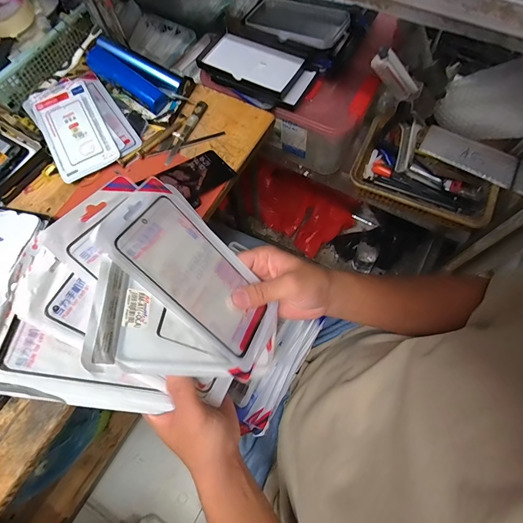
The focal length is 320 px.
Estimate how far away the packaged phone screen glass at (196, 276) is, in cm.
30.2
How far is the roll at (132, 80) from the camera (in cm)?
52.8
